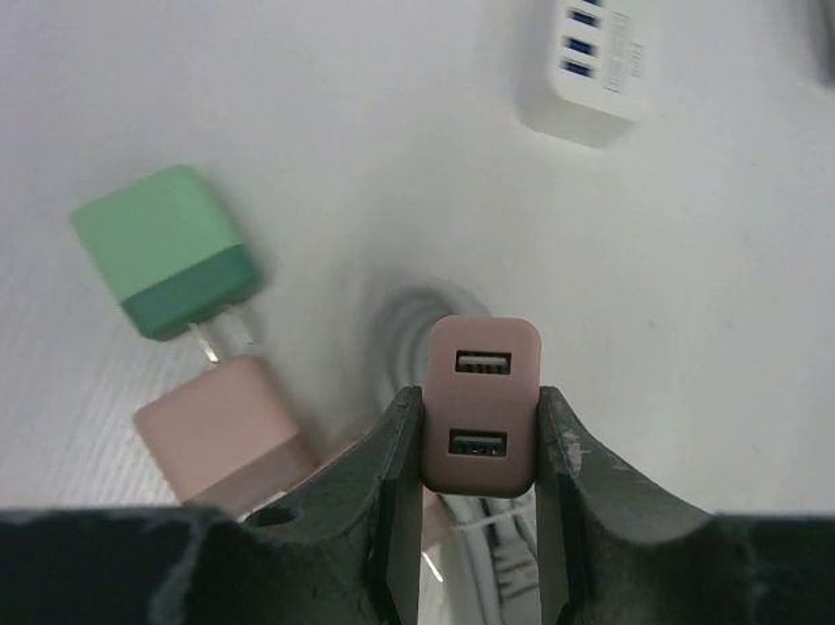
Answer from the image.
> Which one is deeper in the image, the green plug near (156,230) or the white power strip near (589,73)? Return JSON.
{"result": "white power strip"}
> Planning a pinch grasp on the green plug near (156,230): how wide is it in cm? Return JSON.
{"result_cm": 4.0}
